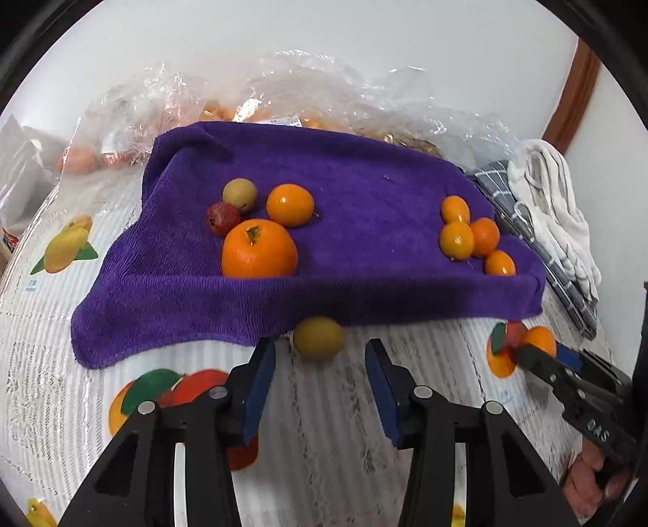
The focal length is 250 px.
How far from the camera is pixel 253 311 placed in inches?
4.27

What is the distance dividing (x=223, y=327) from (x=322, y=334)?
48 millimetres

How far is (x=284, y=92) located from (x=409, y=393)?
32.1 centimetres

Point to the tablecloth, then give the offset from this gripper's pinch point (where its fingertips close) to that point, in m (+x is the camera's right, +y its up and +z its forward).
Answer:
[324,446], offset (0.002, -0.045, -0.029)

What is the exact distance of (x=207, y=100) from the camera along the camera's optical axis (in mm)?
212

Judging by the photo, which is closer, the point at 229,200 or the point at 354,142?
the point at 229,200

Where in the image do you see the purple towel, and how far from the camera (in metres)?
(365,195), 0.228 metres

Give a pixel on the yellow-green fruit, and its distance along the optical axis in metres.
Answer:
(319,337), 0.114 metres

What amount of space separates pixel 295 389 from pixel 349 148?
9.87 inches

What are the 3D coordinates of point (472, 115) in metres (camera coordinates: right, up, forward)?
(0.217, 0.237, 0.246)

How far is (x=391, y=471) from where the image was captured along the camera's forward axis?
0.096 meters

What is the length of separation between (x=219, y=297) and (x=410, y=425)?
89 mm

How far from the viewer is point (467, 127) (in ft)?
0.838

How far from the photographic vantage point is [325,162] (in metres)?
0.252

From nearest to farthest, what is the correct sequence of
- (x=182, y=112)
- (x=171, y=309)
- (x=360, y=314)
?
(x=171, y=309), (x=360, y=314), (x=182, y=112)

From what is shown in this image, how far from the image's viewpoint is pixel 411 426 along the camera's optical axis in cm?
6.4

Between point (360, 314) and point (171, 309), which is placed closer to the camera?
point (171, 309)

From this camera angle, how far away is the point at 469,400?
12.7 cm

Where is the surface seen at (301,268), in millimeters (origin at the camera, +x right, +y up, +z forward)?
(-12, 8, 157)

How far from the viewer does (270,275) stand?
11.7 centimetres
